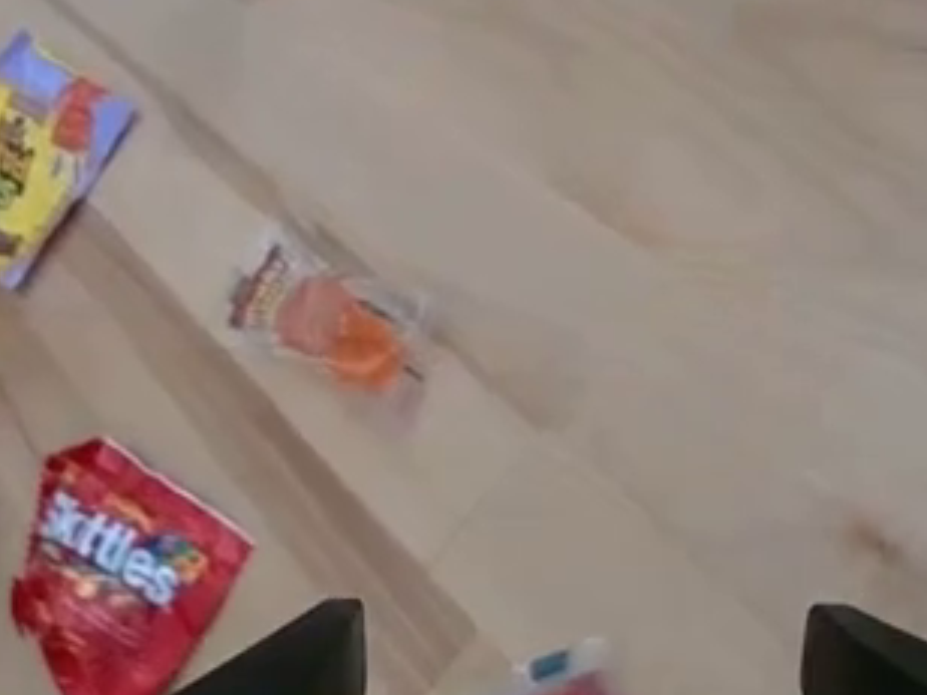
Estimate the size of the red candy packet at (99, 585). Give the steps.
Actual span ≈ 6.1 cm
Endpoints: (49, 660), (170, 481)
Apparent span = √((170 - 49)² + (660 - 481)²) = 216 px
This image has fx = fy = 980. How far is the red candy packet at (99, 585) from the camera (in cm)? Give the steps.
Depth = focal length × actual span / apparent span = 980 × 6.1 / 216 = 27.7 cm
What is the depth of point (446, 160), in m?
0.27
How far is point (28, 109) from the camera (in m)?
0.36
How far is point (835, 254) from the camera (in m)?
0.21
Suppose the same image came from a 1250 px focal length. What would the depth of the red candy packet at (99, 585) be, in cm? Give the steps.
Depth = focal length × actual span / apparent span = 1250 × 6.1 / 216 = 35.3 cm
